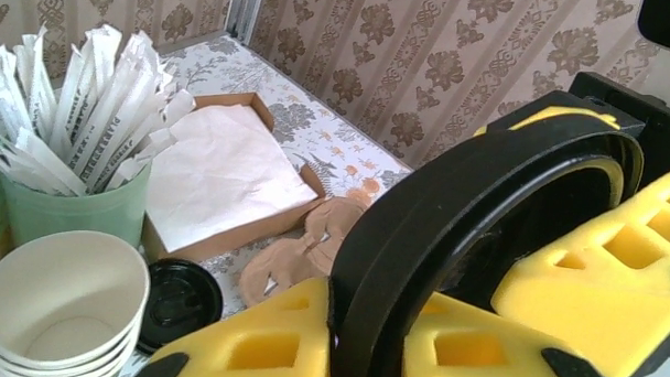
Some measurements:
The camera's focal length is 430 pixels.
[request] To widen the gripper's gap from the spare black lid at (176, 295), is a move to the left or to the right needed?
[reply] right
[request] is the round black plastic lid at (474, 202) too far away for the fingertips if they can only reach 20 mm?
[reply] yes
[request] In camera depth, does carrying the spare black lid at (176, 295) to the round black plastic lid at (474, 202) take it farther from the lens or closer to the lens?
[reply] closer
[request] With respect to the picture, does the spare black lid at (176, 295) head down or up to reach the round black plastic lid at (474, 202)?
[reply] up
